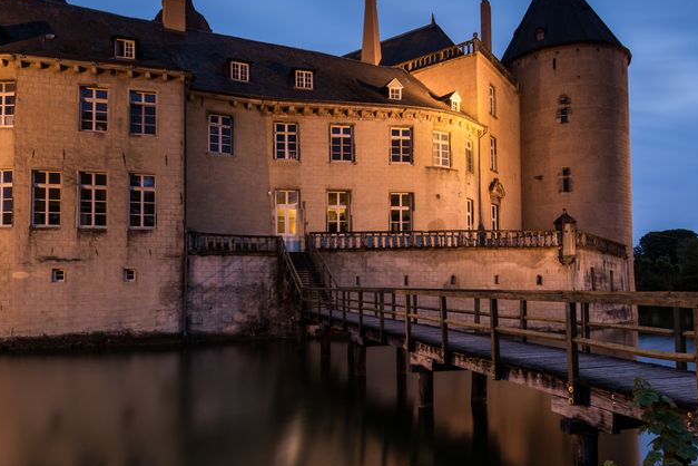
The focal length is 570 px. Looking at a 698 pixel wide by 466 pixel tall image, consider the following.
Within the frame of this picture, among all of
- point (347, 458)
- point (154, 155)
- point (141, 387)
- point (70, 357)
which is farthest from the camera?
point (154, 155)

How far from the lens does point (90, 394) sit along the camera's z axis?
505 inches

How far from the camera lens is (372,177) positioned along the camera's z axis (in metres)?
28.7

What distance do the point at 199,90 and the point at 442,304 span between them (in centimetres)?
1917

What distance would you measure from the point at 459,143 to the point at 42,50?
64.8 feet

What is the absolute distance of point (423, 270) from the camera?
80.8 feet

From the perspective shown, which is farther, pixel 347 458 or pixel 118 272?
pixel 118 272

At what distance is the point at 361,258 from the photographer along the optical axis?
24564mm

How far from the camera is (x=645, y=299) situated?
5.78 metres

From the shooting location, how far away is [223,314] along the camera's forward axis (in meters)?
22.6

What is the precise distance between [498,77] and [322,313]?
22.5m

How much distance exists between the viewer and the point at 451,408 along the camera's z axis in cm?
1222

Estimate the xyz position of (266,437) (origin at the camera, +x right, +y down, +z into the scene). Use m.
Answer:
(-1.45, 3.60, 9.83)

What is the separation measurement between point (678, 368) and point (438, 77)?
29535 mm

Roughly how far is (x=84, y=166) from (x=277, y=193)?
9.05 meters

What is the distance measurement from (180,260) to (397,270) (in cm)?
903

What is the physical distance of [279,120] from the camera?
27.8 m

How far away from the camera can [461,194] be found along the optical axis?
30666 mm

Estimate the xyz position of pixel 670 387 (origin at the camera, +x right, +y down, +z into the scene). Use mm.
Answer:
(3343, 1606, 5924)

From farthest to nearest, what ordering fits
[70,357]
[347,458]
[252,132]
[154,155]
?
[252,132], [154,155], [70,357], [347,458]

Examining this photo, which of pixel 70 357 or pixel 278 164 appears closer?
pixel 70 357

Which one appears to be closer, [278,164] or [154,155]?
[154,155]

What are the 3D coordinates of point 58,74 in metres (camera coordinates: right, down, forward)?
(-10.78, -5.86, 21.35)
